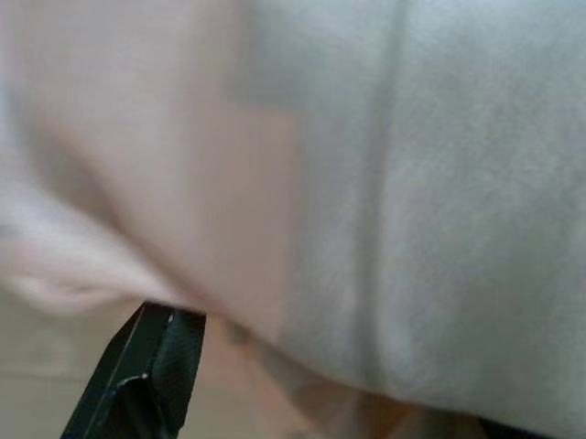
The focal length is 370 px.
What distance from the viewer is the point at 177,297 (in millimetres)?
76

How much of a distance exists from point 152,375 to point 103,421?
1.1 centimetres

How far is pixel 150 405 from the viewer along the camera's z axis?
0.256ft

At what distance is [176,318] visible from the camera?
0.081 metres

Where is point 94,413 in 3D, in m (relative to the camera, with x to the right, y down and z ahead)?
(-0.035, 0.035, 0.065)

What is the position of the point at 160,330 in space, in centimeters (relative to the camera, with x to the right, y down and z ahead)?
(-2.7, 2.4, 7.5)

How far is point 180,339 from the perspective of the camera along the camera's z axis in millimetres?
80

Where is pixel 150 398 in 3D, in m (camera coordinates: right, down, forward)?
(-0.030, 0.038, 0.077)

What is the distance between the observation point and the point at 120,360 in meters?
0.068

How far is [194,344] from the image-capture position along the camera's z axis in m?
0.083

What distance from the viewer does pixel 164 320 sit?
7.8 centimetres

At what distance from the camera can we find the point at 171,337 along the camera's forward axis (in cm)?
7.8

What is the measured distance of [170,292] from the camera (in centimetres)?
7.7
